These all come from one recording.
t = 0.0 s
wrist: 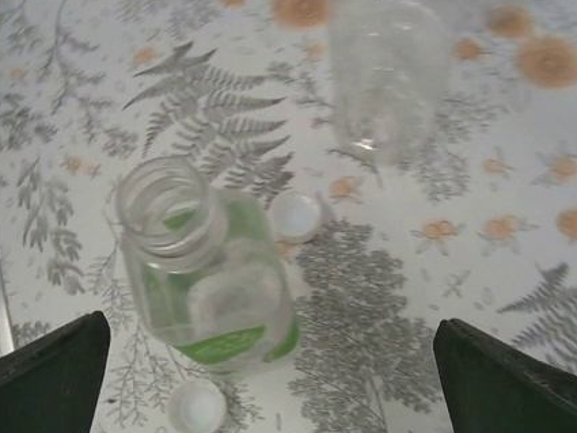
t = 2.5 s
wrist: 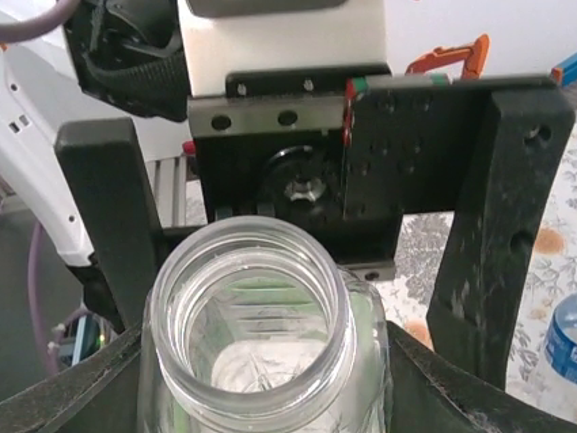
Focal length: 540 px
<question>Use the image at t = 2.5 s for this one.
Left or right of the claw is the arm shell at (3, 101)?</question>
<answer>left</answer>
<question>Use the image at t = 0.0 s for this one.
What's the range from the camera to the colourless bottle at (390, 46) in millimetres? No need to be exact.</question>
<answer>255</answer>
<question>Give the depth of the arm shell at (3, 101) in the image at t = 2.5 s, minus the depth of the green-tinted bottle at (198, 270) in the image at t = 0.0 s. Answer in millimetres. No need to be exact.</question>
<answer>238</answer>
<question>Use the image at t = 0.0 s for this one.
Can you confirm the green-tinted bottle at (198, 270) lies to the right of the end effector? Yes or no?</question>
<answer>No.</answer>
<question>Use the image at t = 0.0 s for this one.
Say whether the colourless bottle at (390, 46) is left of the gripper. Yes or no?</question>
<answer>No.</answer>
